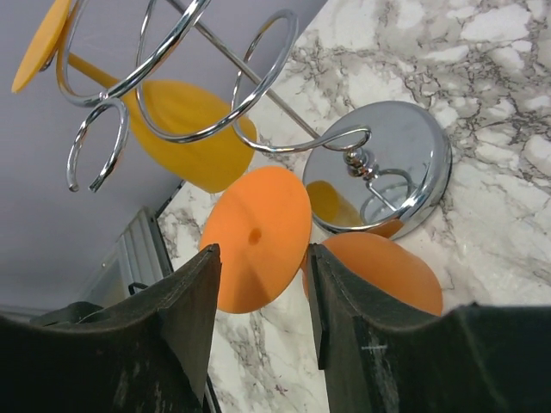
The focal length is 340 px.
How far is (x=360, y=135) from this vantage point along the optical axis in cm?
31.9

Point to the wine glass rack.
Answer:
(405, 145)

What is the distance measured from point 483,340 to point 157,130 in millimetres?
222

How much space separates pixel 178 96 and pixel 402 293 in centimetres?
21.5

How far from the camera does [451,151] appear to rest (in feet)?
0.94

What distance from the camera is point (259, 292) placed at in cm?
14.4

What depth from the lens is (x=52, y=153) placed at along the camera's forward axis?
50.2cm

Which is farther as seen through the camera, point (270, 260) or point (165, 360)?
point (270, 260)

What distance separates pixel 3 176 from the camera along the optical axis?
1.610 feet

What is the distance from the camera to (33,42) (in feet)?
0.76

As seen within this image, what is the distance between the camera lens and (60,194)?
542mm

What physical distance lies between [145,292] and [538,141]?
28.8 centimetres

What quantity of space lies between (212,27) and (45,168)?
33.1 centimetres

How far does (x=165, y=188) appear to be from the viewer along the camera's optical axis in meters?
0.62

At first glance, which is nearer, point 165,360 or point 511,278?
point 165,360

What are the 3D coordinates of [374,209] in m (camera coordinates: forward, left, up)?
(0.296, -0.084, 0.000)

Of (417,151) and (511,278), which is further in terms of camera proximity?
(417,151)

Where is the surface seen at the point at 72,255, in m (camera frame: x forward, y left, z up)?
(0.619, 0.380, -0.085)

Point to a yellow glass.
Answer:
[194,126]
